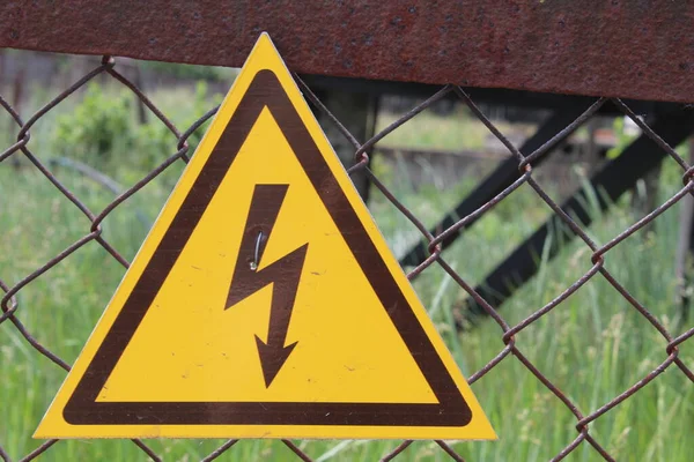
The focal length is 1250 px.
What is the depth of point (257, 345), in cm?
60.0
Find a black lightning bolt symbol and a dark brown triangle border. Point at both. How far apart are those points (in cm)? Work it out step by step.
Black lightning bolt symbol: at (267, 275), depth ~ 59.7 cm
Dark brown triangle border: at (267, 410), depth ~ 60.5 cm
Gap across the image ~ 6.6 cm
Depth gap = 60.5 - 59.7 = 0.8 cm
Distance = sqrt(gap across the image**2 + depth gap**2) = sqrt(6.6**2 + 0.8**2) = 6.6 cm
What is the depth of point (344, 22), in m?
0.59
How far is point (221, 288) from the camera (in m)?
0.59
